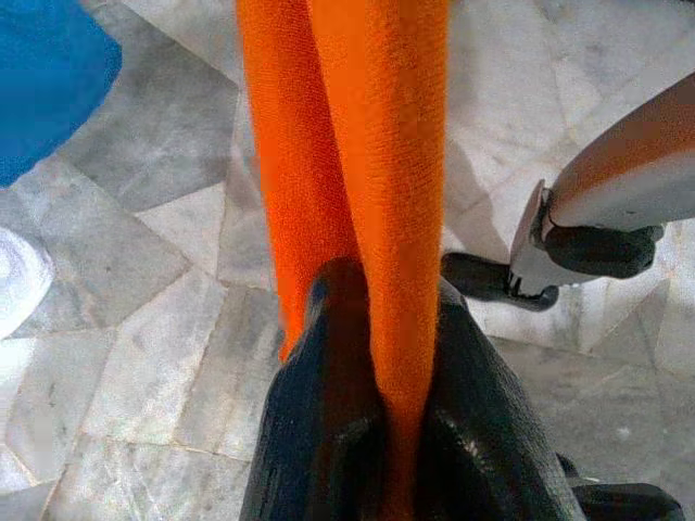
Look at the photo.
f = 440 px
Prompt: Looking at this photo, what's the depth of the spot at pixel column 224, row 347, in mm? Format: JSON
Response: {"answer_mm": 699}

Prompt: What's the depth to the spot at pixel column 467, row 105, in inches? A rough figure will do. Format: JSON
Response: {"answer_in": 31}

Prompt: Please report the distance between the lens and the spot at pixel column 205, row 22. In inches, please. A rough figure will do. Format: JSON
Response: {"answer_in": 33}

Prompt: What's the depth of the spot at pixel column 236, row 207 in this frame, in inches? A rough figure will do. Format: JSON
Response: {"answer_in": 29}

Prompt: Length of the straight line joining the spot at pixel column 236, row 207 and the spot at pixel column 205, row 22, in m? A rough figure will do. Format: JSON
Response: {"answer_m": 0.39}

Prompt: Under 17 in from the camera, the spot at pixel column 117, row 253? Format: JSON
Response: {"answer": false}

